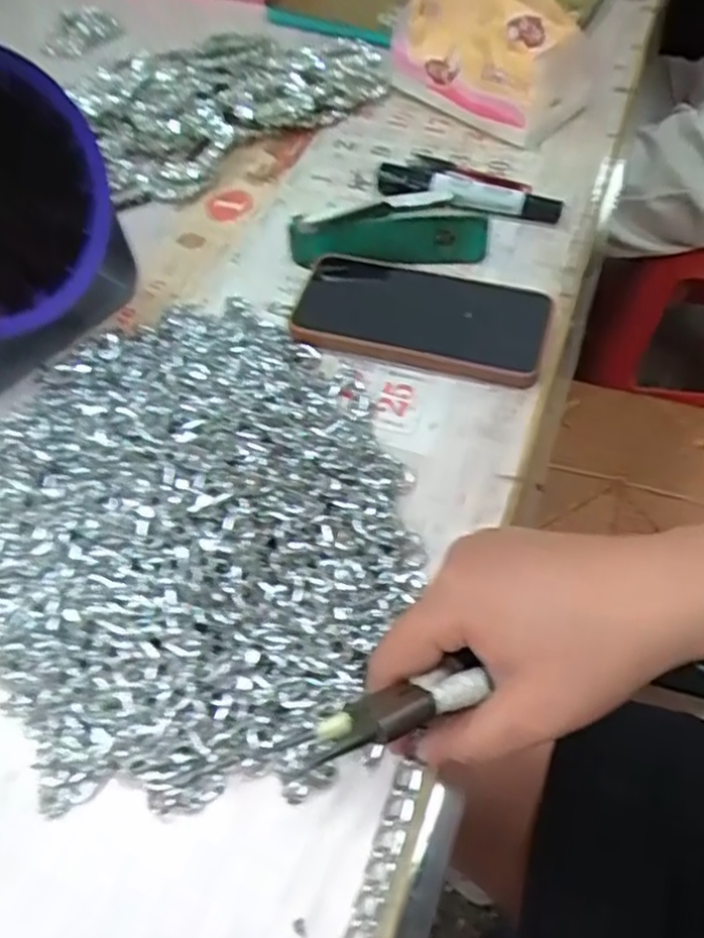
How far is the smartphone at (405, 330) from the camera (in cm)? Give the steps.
Edges: (298, 299), (543, 342)
True size parallel to the image plane ≈ 15.9 cm
Size in the image = √((543 − 298)² + (342 − 299)²) = 249 px
Focal length ≈ 750 px
Distance = focal length × true size / size in the image = 750 × 15.9 / 249 = 47.9 cm
